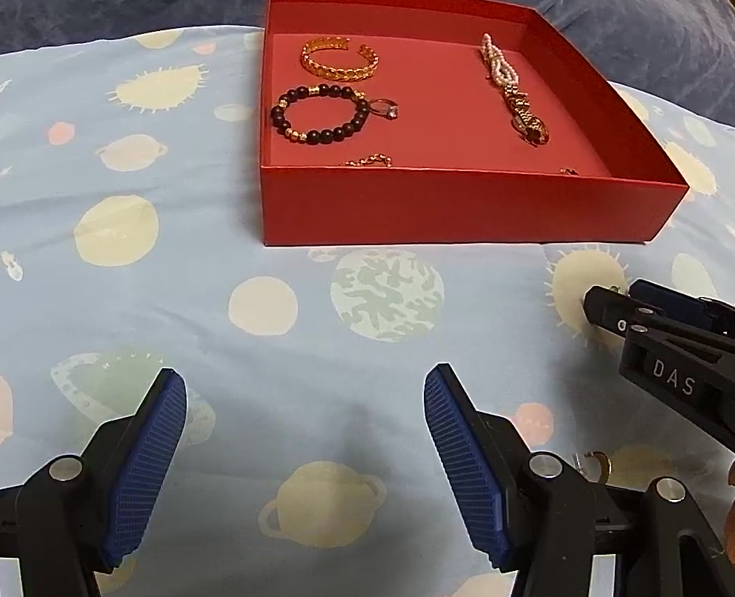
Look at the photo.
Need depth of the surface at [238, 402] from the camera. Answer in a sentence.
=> The distance between the lens and the surface at [238, 402] is 169 mm.
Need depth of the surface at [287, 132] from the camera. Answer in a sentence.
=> The distance between the lens and the surface at [287, 132] is 253 mm.
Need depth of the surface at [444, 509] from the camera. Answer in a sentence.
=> The distance between the lens and the surface at [444, 509] is 159 mm.
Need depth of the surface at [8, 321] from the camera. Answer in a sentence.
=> The distance between the lens and the surface at [8, 321] is 164 mm.
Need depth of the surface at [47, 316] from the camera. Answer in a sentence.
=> The distance between the lens and the surface at [47, 316] is 170 mm.
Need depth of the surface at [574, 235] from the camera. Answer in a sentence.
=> The distance between the lens and the surface at [574, 235] is 238 mm.
